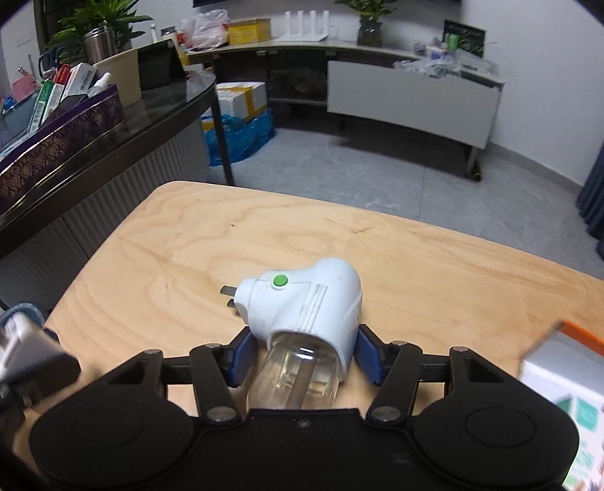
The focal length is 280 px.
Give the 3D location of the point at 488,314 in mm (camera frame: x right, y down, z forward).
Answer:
(132, 35, 167)

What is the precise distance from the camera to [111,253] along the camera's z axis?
0.22m

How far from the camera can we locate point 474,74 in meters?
0.67

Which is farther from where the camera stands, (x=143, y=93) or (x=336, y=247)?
(x=143, y=93)

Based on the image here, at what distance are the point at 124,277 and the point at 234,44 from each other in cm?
134.9

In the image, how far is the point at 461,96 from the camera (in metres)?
0.69

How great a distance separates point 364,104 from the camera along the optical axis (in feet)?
2.81

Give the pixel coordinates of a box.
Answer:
(563, 378)

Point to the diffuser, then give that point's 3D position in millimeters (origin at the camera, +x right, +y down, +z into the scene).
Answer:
[306,314], at (1, 19, 112)

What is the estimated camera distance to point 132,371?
0.07 m

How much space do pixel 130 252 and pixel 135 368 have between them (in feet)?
0.58

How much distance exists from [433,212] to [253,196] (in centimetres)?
74.9

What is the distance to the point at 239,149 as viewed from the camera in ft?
3.25

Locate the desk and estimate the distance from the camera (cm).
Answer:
[189,257], 21.1 cm

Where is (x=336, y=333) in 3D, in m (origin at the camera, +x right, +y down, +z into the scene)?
(0.013, 0.027, 0.110)

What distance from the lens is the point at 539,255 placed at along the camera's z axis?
2.330ft

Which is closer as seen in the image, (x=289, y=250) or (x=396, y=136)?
(x=289, y=250)

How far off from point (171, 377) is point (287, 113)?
144.4 cm

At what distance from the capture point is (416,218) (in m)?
0.81

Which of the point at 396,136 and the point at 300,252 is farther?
the point at 396,136
